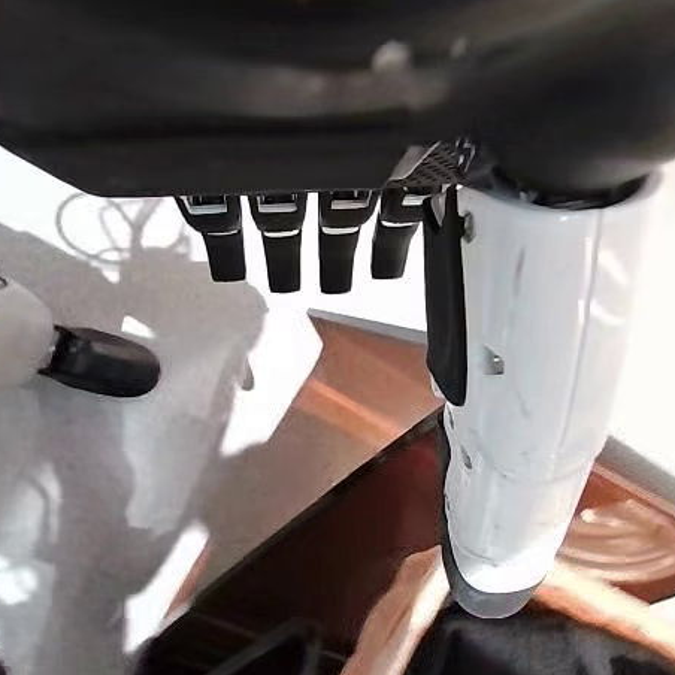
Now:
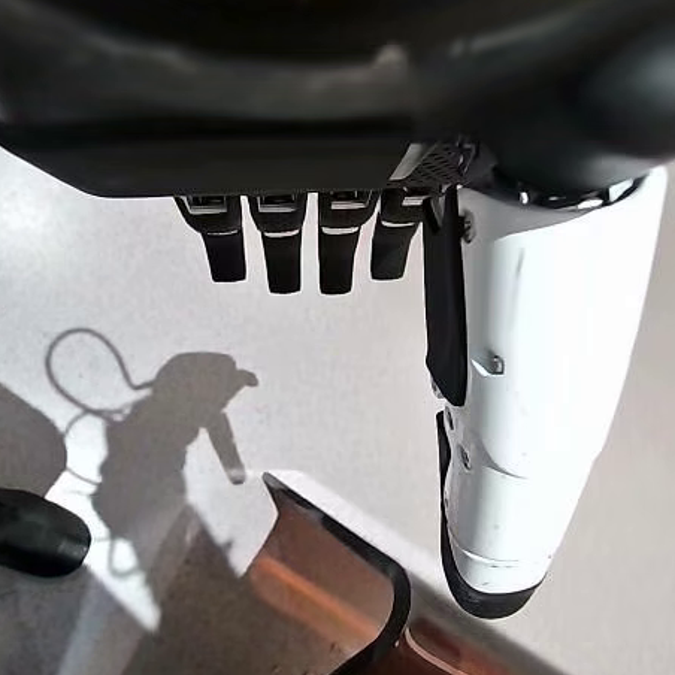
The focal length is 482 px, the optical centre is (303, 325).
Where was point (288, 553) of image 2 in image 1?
[334, 378]
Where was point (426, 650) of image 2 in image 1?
hidden
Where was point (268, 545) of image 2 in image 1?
[315, 372]
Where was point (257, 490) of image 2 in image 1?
[302, 324]
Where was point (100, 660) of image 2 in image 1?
[181, 463]
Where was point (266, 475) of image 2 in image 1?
[310, 310]
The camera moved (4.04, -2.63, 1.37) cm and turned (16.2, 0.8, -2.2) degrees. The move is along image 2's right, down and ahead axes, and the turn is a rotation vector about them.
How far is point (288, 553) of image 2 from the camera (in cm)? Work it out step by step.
In image 1: (334, 378)
Lens distortion: small
Corrected for the turn = (334, 378) rotated by (-16.2, -0.8, 2.2) degrees = (324, 525)
Shift in x = 324 − 288 = 36 px
Pixels from centre = 324 − 303 = 21 px
Depth = (focal length × move right − pixels from centre × move ahead) ÷ shift = (482 × 4.04 − 21 × 1.37) ÷ 36 = (1947.28 − 28.77) ÷ 36 = 1918.51 ÷ 36 = 53.3 cm
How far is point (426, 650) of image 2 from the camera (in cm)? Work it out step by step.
In image 1: hidden, so can't triangulate
Depth by eye ≈ 21.2 cm
